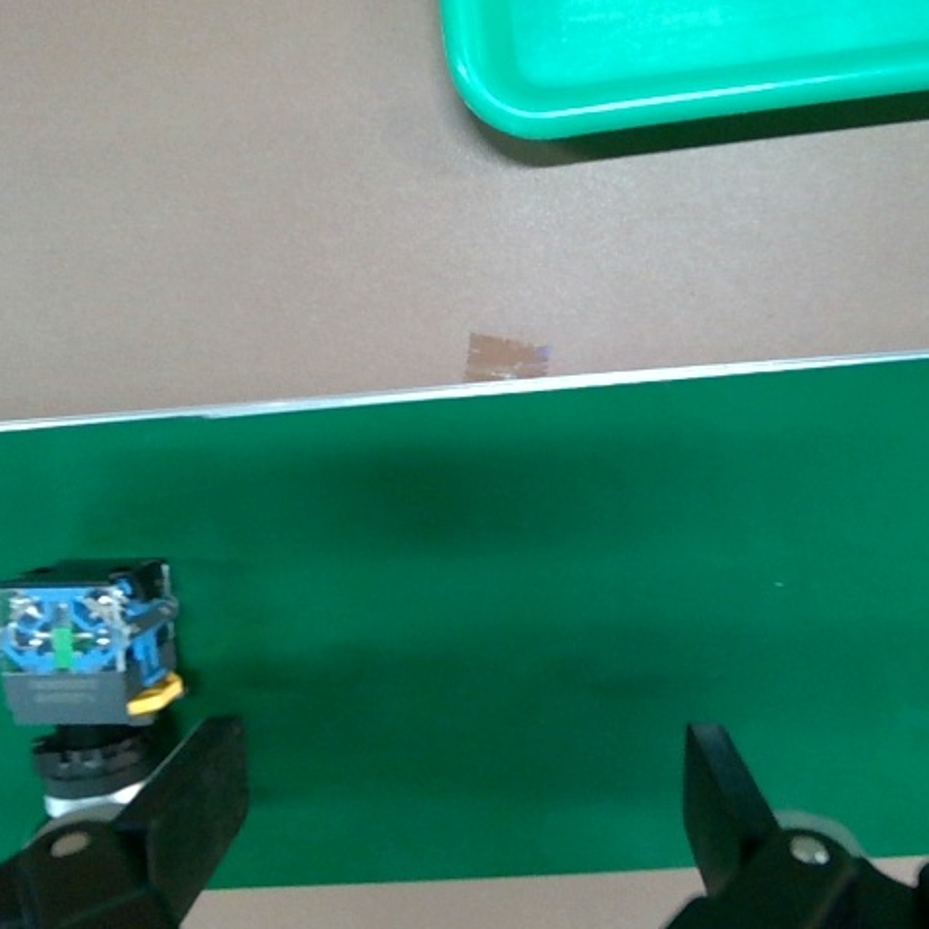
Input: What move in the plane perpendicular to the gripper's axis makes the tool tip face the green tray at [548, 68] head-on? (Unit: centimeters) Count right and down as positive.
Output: 2.1, -18.4
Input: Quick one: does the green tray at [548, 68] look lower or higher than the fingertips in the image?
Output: Higher
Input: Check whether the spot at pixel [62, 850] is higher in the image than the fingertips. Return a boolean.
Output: False
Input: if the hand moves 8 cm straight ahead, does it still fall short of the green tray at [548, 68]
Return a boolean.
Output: True
